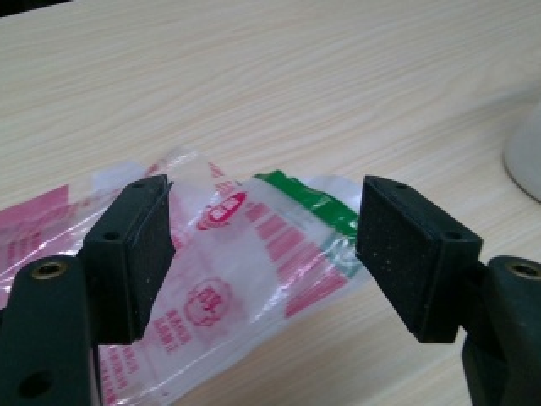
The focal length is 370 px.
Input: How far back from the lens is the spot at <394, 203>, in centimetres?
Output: 7.9 centimetres
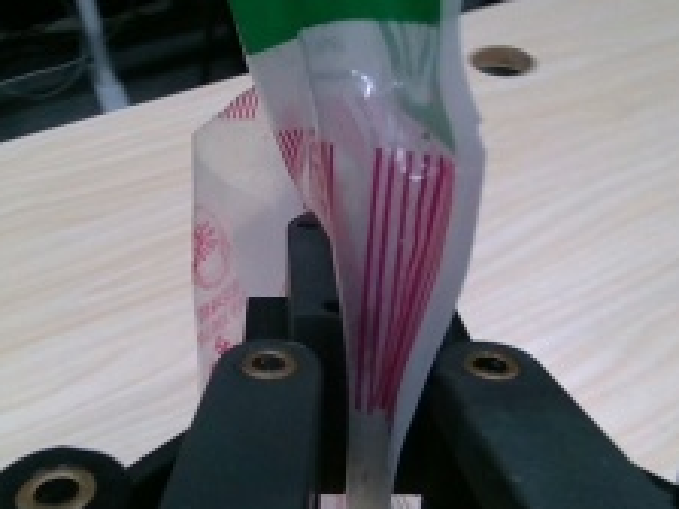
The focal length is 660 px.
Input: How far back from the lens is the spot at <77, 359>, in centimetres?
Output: 31.5 centimetres
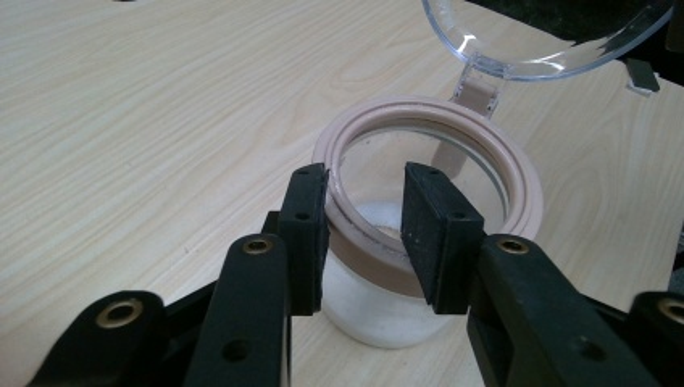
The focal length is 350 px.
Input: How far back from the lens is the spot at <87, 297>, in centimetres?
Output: 17.8 centimetres
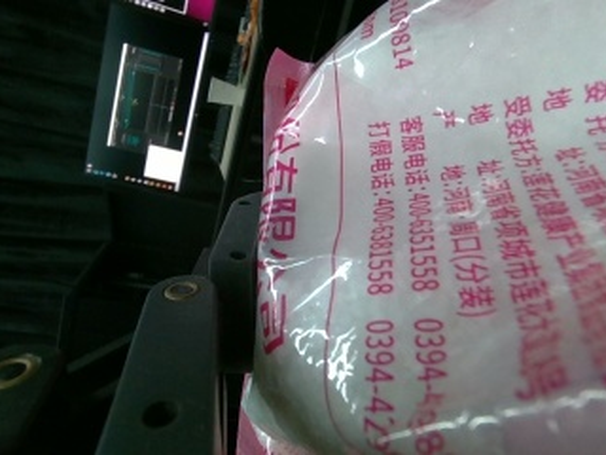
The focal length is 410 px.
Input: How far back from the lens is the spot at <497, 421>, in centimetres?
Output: 6.1 centimetres
